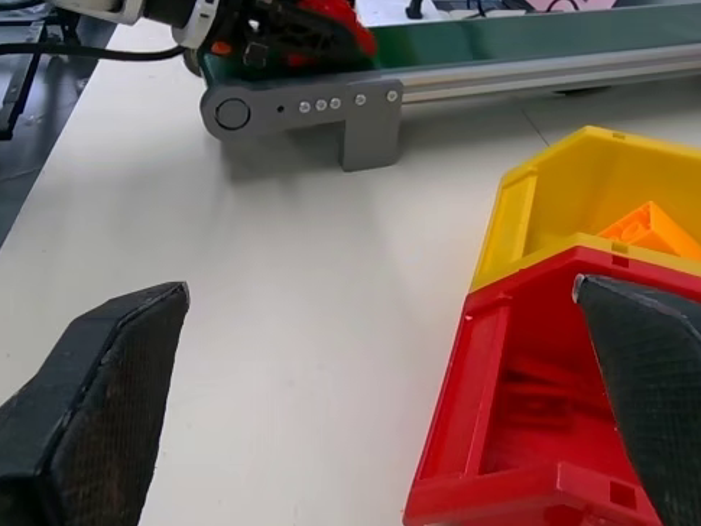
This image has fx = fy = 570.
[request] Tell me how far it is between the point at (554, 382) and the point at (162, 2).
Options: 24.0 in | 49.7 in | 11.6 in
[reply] 11.6 in
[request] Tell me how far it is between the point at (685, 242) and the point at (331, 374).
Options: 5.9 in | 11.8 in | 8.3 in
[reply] 8.3 in
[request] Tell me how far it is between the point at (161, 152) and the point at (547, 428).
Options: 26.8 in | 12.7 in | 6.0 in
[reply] 12.7 in
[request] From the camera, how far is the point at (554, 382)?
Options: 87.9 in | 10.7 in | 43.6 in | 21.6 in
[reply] 10.7 in
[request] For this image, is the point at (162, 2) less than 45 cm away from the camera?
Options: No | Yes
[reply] Yes
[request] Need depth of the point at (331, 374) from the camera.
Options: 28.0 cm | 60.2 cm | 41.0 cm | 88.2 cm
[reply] 28.0 cm
